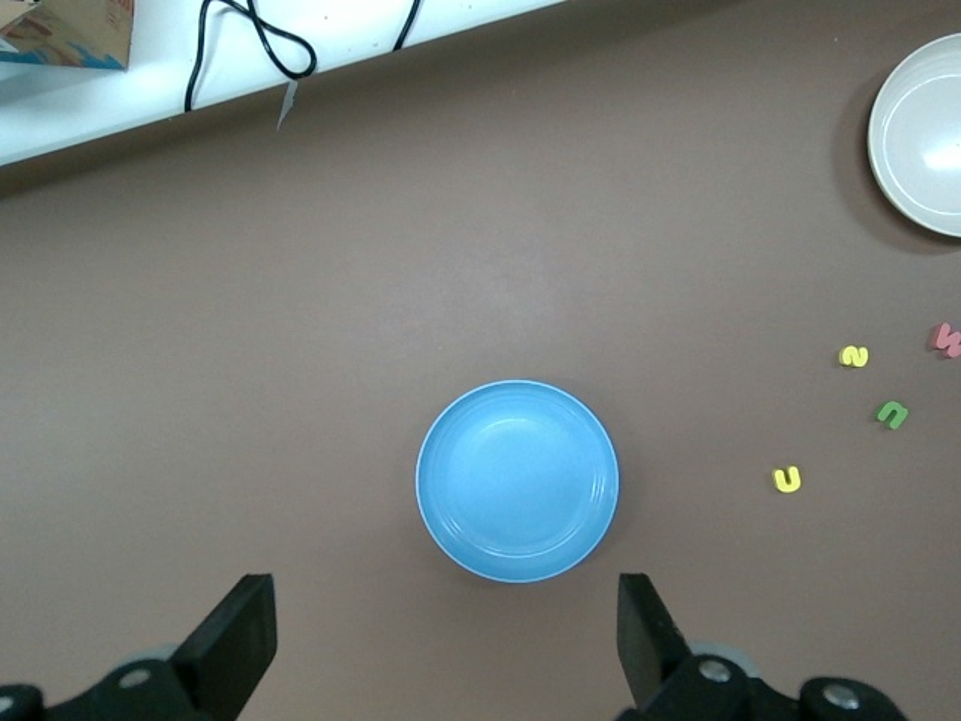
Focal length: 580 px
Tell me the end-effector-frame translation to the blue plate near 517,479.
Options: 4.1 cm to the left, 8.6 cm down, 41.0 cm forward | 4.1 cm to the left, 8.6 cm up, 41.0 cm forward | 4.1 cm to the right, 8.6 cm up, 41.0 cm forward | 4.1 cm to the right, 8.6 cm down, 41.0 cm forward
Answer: 4.1 cm to the right, 8.6 cm down, 41.0 cm forward
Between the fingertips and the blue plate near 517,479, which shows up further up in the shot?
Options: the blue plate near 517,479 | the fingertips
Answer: the blue plate near 517,479
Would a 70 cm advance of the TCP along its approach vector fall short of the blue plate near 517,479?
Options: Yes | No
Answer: No
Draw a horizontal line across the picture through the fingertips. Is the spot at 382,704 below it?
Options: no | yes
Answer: yes
